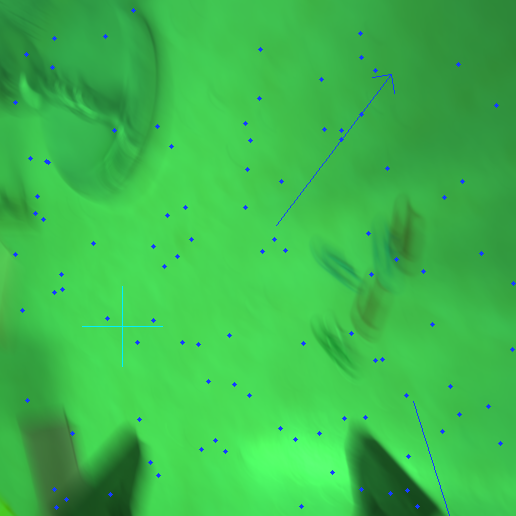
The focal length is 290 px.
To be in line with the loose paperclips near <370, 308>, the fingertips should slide 6.3 cm right.
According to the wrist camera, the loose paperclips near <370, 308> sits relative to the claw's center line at 0.4 cm up.
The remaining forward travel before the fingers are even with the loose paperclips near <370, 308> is 6.7 cm.
